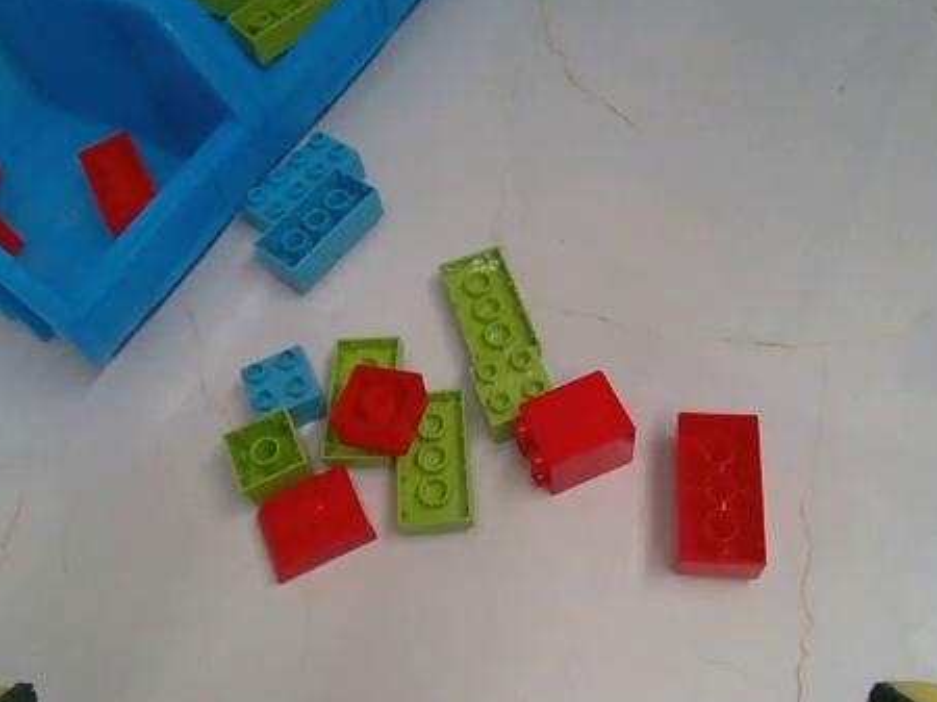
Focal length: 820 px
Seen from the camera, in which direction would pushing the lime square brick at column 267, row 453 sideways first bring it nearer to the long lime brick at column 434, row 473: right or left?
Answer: right
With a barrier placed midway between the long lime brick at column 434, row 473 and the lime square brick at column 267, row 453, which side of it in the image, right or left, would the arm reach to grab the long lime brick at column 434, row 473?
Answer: right
